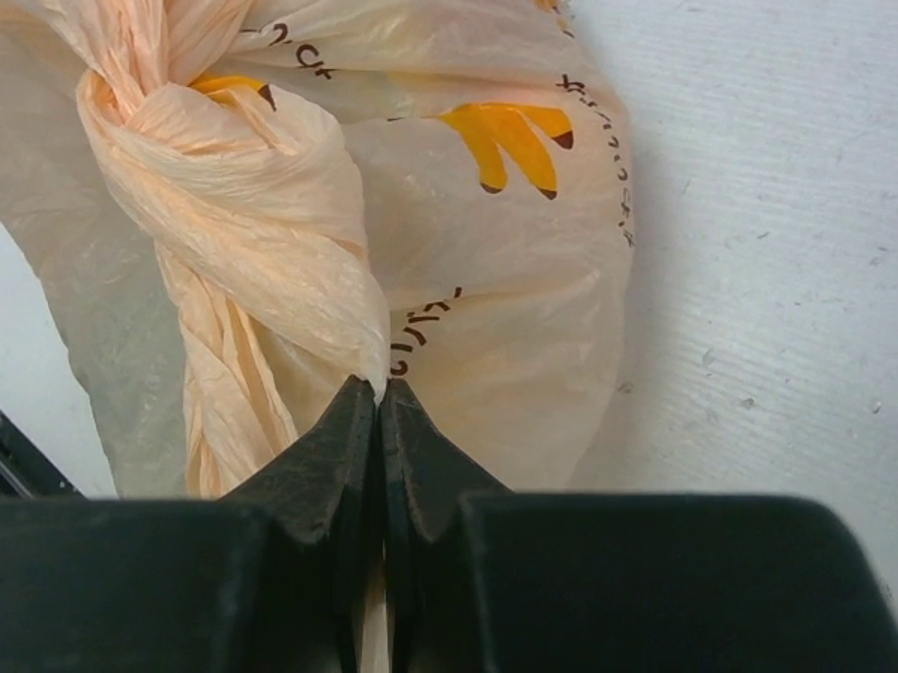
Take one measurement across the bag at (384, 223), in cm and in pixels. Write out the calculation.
Actual span ≈ 22.3 cm
Endpoints: (3, 223), (631, 223)
Span in the image = 631 - 3 = 628 px
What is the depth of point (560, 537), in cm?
3.2
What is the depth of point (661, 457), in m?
0.245
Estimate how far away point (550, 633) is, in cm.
2.9
